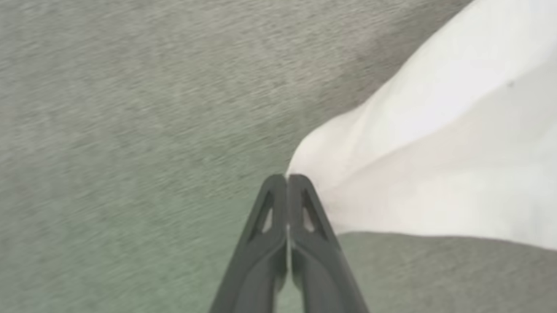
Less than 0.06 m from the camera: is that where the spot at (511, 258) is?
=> no
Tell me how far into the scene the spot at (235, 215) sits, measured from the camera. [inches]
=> Around 6.1 in.
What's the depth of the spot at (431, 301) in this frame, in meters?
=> It's 0.157 m away.
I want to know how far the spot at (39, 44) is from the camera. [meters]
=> Approximately 0.149 m.
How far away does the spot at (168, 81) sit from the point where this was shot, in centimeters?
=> Maybe 14.9 cm.
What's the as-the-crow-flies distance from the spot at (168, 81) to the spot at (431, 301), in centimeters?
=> Somewhere around 14.6 cm.
